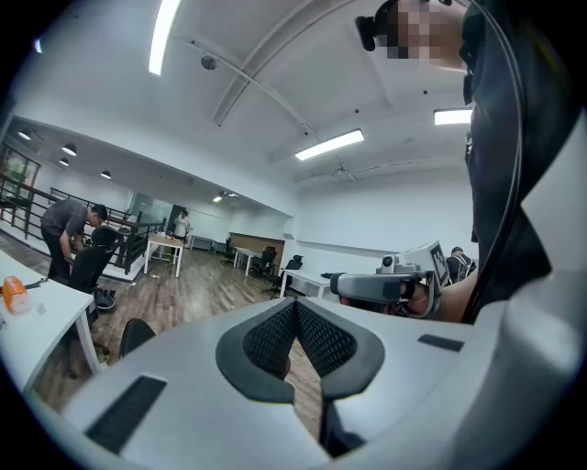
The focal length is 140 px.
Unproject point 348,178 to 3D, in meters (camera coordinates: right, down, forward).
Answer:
(1.375, -1.253, 3.121)

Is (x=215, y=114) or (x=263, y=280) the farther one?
(x=263, y=280)

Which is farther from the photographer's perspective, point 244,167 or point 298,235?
point 298,235

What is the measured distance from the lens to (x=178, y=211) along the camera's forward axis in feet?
19.459

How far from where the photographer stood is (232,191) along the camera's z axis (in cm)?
279.7

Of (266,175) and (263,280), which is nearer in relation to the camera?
(266,175)

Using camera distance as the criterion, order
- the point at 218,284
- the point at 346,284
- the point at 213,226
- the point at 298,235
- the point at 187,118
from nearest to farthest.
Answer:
the point at 346,284, the point at 187,118, the point at 218,284, the point at 298,235, the point at 213,226

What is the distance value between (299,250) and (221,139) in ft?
11.155

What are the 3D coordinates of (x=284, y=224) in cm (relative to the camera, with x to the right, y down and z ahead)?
(-22.8, -15.9, 426.5)

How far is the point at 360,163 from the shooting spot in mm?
2682

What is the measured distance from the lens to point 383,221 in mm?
2410

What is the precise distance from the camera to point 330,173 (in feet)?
10.166

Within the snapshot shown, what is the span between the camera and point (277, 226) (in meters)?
4.776

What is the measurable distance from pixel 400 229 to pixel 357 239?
87.5 centimetres

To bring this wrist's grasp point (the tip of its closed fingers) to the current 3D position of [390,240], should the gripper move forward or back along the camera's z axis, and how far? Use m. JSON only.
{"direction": "forward", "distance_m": 2.140}

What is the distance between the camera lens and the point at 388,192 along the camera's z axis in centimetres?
244.6

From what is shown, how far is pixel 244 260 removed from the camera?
5983 mm

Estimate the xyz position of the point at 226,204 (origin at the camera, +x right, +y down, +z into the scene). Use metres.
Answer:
(-3.277, -1.256, 6.383)

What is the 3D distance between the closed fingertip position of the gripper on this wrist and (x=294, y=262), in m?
3.502

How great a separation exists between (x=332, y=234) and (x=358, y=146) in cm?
198.8

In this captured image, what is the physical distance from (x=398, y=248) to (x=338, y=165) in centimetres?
222.3

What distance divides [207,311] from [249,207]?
5.461m

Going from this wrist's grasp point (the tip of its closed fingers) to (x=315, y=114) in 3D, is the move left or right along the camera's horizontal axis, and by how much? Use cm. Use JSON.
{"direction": "right", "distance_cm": 37.9}

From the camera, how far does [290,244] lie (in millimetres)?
4157

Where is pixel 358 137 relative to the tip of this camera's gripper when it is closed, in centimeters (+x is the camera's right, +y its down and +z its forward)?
(89.7, -131.8, 145.6)

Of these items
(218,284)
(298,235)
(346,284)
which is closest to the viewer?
(346,284)

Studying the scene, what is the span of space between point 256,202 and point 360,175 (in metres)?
2.571
